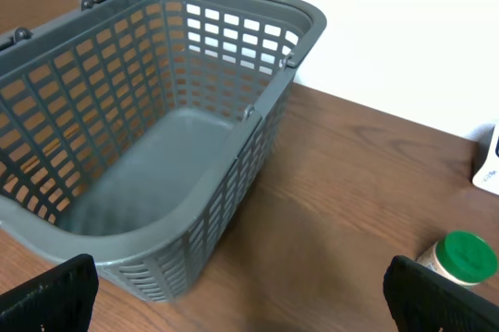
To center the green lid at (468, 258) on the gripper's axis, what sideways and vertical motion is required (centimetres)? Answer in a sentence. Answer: The sideways and vertical offset from the gripper's axis to the green lid at (468, 258) is 29.9 centimetres right and 20.8 centimetres down.
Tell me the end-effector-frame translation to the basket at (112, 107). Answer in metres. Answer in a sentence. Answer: In the end effector's own frame, reaching the basket at (112, 107) takes a move of 0.202 metres left, 0.053 metres down and 0.395 metres forward.
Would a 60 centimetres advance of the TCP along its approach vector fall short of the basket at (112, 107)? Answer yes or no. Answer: No
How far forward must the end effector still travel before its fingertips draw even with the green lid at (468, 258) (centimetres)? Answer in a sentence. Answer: The along-axis distance from the fingertips to the green lid at (468, 258) works out to 22.6 centimetres.
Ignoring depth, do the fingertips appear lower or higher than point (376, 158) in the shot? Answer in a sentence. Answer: In the shot, the fingertips appear lower than point (376, 158).
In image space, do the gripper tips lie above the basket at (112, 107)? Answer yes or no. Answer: No.
